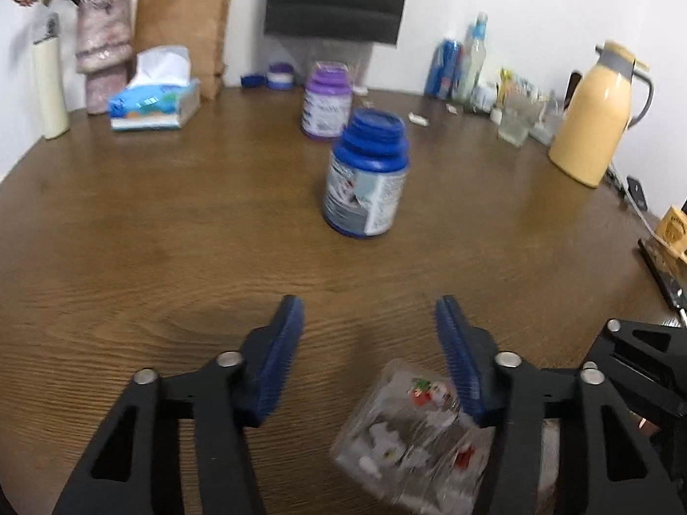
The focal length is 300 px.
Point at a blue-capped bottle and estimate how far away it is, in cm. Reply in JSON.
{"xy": [365, 176], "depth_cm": 22.2}
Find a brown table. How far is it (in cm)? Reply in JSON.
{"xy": [125, 230], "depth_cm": 20.8}
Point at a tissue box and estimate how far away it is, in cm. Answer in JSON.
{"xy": [153, 100], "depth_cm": 33.0}
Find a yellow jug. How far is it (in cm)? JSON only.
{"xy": [598, 112], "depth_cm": 43.7}
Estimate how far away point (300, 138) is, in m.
0.398
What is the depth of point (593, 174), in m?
0.498
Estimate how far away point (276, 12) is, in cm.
41.9
